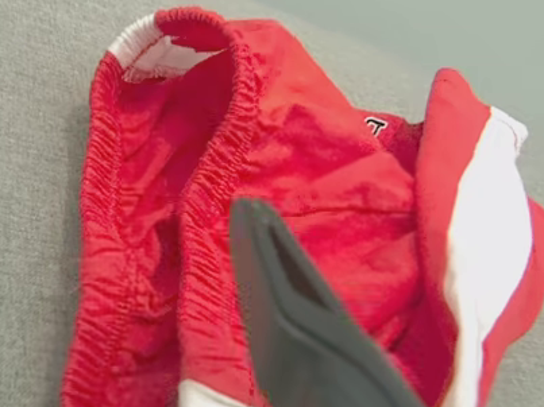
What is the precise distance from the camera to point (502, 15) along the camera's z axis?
945mm

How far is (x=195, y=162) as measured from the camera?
23.5cm

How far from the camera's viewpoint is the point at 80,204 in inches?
8.63

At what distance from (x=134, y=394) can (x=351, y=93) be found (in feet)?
0.876

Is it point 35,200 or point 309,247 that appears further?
point 309,247

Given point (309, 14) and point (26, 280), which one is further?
point (309, 14)

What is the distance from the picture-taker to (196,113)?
9.69 inches

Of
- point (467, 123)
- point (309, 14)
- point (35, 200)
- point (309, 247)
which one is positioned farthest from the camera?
point (309, 14)

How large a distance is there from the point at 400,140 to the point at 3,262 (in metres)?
0.197

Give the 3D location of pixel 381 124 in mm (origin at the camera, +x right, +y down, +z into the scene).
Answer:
(51, -39, 345)

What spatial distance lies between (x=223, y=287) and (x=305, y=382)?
11.4 cm

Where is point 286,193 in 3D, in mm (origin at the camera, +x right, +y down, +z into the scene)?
(5, -4, 244)

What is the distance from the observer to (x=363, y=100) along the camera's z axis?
1.340 ft

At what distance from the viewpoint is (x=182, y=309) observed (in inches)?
7.09

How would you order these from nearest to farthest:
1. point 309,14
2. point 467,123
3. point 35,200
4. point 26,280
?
point 26,280, point 35,200, point 467,123, point 309,14

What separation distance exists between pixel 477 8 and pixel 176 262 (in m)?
0.811

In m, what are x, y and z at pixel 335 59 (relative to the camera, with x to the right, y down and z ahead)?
(0.039, -0.093, 0.443)

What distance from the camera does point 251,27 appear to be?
255mm

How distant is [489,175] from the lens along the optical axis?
0.292m

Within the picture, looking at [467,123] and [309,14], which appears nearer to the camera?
[467,123]

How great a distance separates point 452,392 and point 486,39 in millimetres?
854

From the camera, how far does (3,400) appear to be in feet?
0.527
